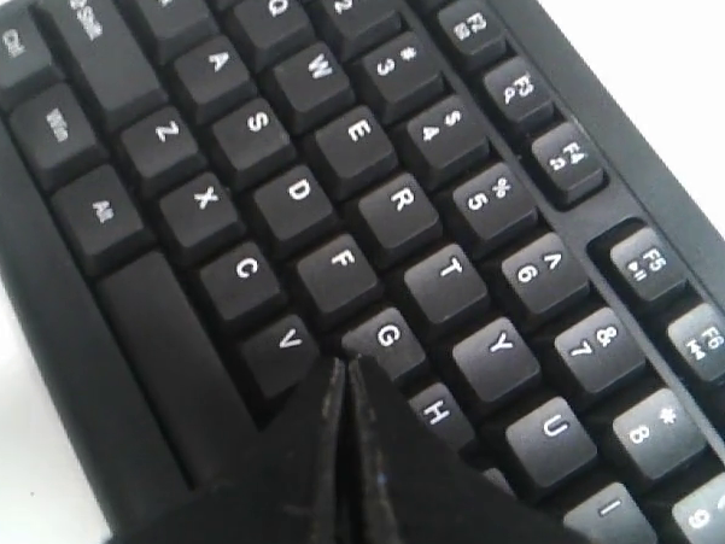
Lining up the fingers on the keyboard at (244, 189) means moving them 2.3 centimetres to the left and 4.2 centimetres up.
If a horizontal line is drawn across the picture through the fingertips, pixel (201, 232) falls above it.
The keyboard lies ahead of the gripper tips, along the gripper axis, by 3.3 centimetres.
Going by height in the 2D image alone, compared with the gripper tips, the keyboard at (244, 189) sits higher.
